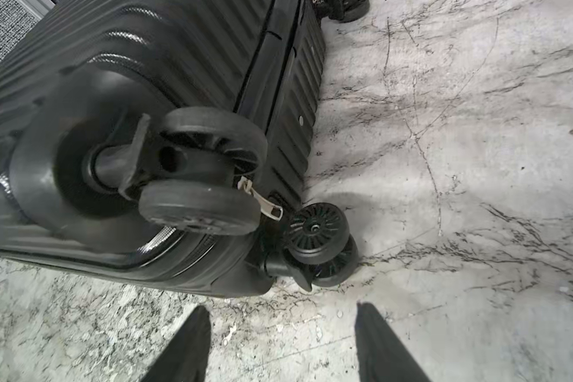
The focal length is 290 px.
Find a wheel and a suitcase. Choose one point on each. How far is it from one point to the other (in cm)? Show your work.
Wheel: pixel (200, 207), depth ≈ 10.7 cm
Suitcase: pixel (188, 23), depth ≈ 17.4 cm
Difference in the image plane ≈ 9.6 cm
Depth difference = 17.4 − 10.7 = 6.7 cm
Total distance = √(difference in the image plane² + depth difference²) = √(9.6² + 6.7²) = 11.7 cm
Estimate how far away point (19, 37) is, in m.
0.689
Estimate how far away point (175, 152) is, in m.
0.123
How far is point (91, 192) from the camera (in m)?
0.122
